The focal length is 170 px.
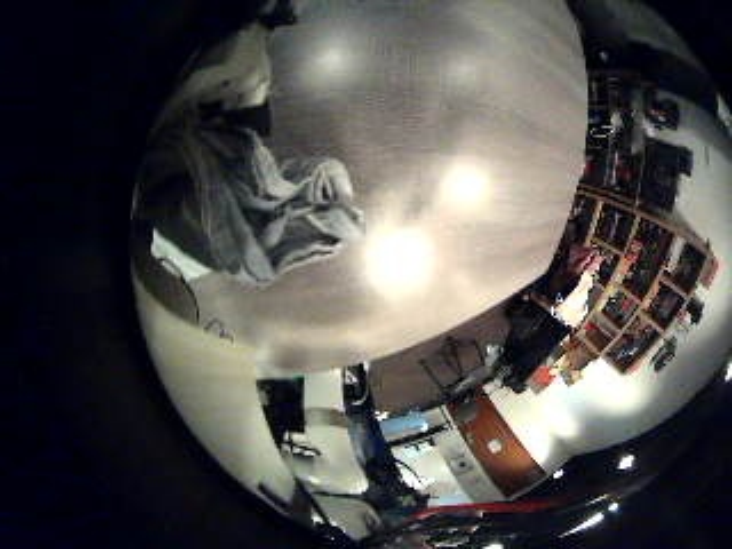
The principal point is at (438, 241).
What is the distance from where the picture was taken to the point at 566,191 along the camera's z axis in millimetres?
260

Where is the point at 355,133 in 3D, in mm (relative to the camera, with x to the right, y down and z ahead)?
(-69, -89, 118)

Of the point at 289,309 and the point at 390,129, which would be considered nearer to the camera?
the point at 390,129

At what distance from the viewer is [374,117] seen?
0.387ft

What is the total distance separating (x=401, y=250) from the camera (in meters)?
0.182

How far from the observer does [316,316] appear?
0.171 meters

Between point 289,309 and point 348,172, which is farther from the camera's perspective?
point 289,309

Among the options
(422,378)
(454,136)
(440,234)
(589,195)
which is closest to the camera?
(454,136)

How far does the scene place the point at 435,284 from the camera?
0.731ft

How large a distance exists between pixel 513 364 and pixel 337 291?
3.095m

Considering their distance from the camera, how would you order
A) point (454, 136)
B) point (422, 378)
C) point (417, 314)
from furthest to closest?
1. point (422, 378)
2. point (417, 314)
3. point (454, 136)

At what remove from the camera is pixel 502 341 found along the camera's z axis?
241.7 centimetres

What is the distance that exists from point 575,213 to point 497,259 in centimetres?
182.1

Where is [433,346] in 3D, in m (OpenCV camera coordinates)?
(-0.059, 1.124, 1.667)

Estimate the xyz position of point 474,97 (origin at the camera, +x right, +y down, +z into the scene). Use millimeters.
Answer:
(36, -146, 139)

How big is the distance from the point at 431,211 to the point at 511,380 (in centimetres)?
346.3

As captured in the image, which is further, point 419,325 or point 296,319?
point 419,325

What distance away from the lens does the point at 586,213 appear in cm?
147.1

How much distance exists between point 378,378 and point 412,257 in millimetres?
2168

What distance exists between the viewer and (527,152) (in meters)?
0.192

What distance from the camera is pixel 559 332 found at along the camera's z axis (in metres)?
1.693

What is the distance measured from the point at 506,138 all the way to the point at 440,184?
0.099 meters

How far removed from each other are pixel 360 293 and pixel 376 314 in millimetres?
42
